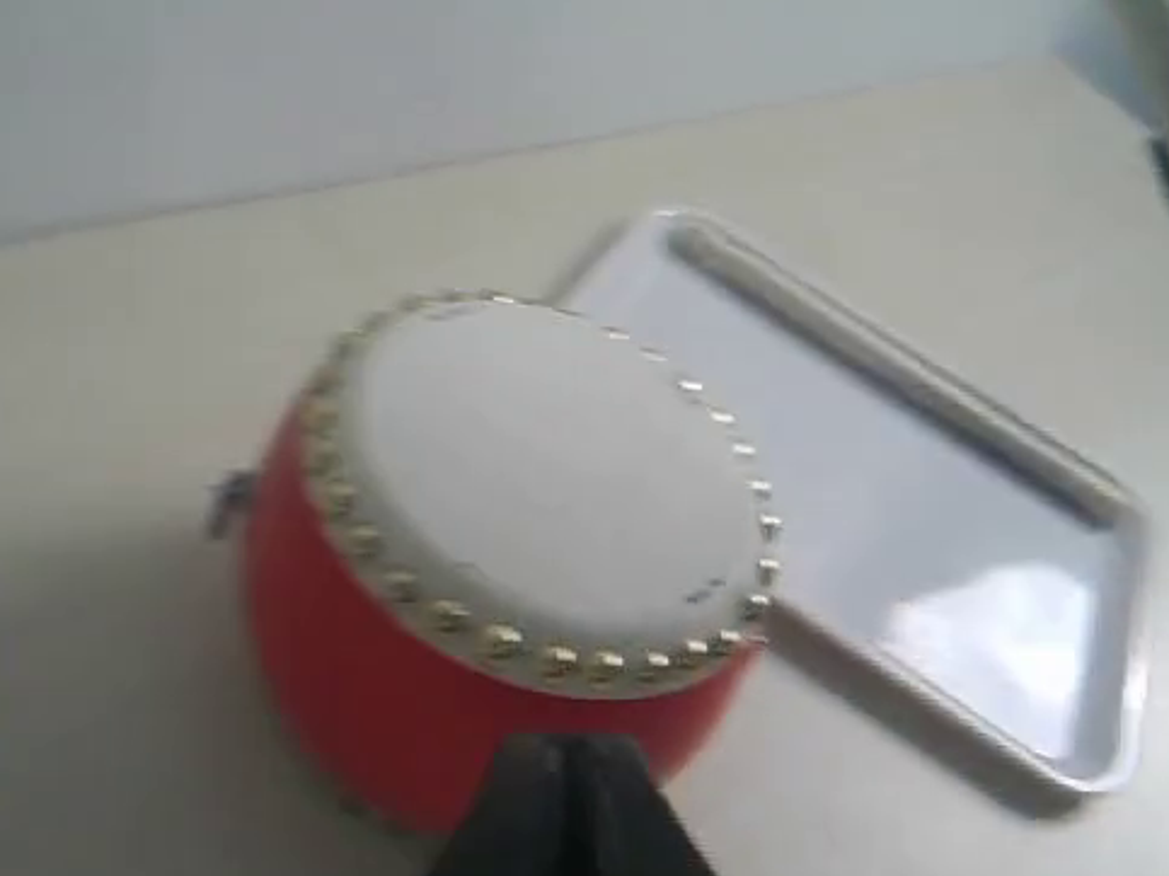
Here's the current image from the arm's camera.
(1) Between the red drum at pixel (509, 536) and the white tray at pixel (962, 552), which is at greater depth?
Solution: The white tray lies farther out.
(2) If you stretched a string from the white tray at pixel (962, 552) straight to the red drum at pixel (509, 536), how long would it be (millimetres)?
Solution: Around 289 millimetres.
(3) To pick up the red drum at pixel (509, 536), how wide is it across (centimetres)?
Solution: About 13.5 centimetres.
